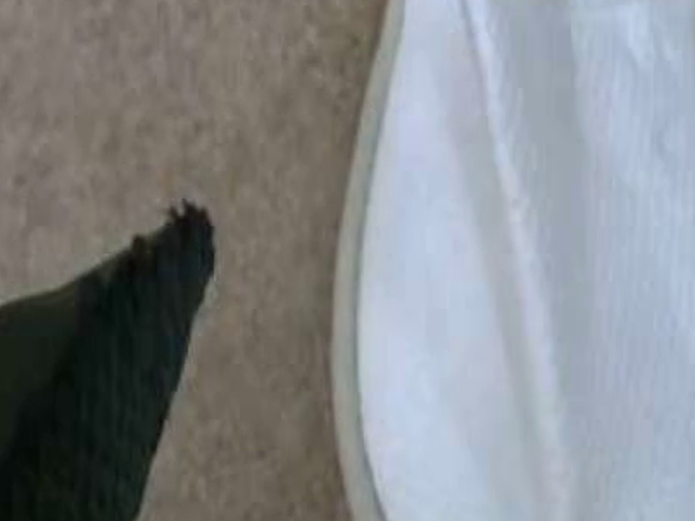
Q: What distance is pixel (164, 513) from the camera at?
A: Approx. 8.8 inches.
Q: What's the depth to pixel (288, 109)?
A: Approx. 10.0 inches.
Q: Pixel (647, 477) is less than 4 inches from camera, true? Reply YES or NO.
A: NO.
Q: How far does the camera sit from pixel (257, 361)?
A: Approx. 9.2 inches.
